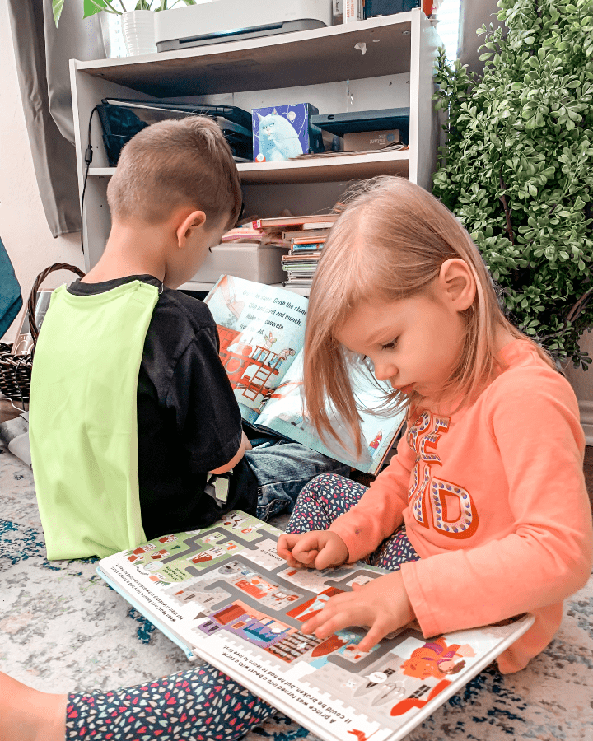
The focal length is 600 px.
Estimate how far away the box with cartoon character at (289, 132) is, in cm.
150.9
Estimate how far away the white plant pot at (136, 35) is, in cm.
166.3
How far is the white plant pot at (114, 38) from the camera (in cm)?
203.7
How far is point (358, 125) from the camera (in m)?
1.385
